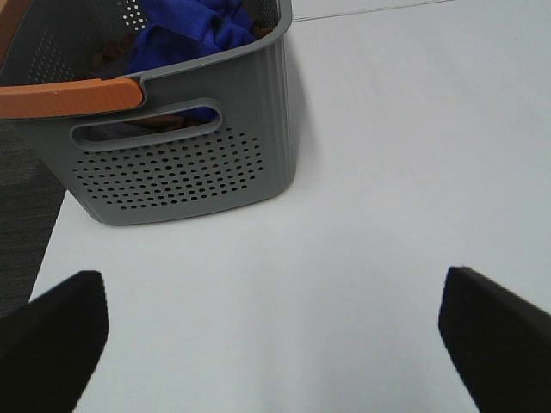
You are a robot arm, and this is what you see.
The distance separating the orange handle located at column 70, row 97 from the fingertips is 25.3 centimetres.
You point straight at the towel located at column 193, row 29 after moving 8.7 centimetres left and 6.8 centimetres up.
Aligning the TCP with the grey perforated basket located at column 171, row 171 requires a shift to the left.
The approach-axis offset between the TCP and the grey perforated basket located at column 171, row 171 is 26.9 centimetres.
